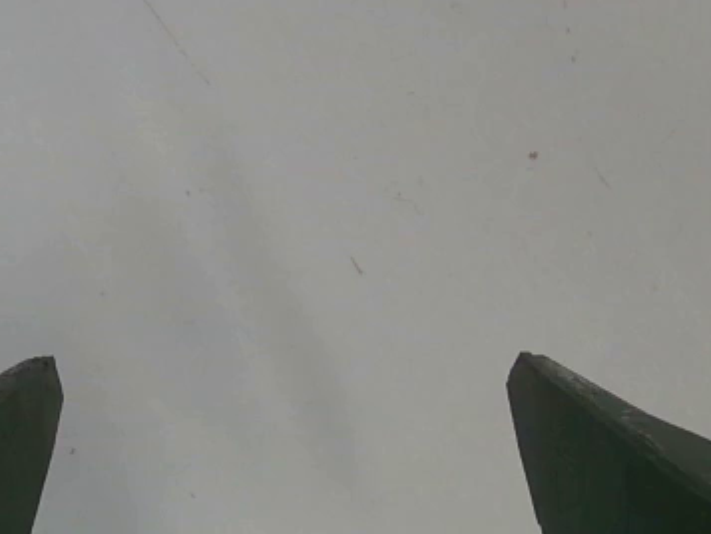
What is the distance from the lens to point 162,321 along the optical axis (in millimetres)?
351

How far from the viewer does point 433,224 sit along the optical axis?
0.378 metres

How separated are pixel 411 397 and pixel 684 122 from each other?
200 millimetres

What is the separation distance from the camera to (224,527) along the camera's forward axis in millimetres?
338

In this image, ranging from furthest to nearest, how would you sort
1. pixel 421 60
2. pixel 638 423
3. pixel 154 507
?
pixel 421 60 > pixel 154 507 > pixel 638 423

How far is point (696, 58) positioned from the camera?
16.39 inches

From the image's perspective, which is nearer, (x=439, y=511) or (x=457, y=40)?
(x=439, y=511)

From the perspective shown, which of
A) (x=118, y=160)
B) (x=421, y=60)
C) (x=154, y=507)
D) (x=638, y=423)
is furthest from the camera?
(x=421, y=60)

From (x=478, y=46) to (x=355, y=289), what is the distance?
141 millimetres

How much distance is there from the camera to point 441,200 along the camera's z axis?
38.1cm

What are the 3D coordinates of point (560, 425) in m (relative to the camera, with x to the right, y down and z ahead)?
(0.032, 0.025, 0.126)

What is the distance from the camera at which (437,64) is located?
1.296ft

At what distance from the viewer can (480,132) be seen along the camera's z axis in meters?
0.391

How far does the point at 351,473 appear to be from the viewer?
350 mm

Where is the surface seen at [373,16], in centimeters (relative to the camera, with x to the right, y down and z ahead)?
(0.9, -12.6, 39.5)

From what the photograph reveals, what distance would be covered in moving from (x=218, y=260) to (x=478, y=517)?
0.167 meters

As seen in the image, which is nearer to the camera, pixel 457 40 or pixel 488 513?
pixel 488 513

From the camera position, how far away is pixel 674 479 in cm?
9.0

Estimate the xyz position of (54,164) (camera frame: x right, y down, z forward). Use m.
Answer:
(-0.142, -0.049, 0.358)

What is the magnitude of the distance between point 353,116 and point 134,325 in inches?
5.74

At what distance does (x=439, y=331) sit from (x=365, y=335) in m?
0.035

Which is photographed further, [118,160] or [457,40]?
[457,40]

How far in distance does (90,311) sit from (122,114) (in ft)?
0.316
